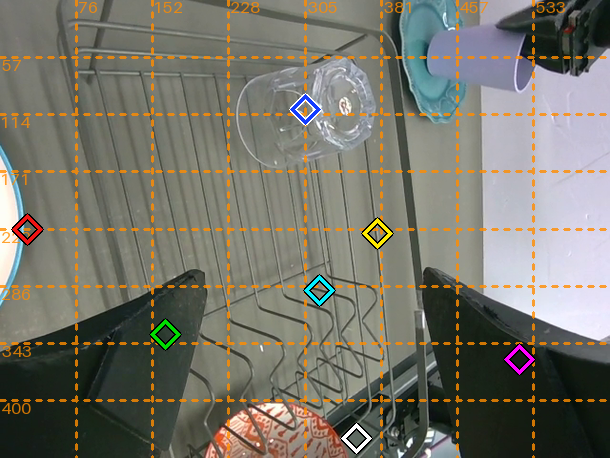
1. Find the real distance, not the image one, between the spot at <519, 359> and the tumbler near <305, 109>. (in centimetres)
Roughly 22.2 cm
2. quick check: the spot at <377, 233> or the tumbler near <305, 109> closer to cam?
The tumbler near <305, 109>
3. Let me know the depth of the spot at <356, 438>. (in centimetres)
Roughly 48.9 cm
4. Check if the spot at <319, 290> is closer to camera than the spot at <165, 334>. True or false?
False
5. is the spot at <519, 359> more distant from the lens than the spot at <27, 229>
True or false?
False
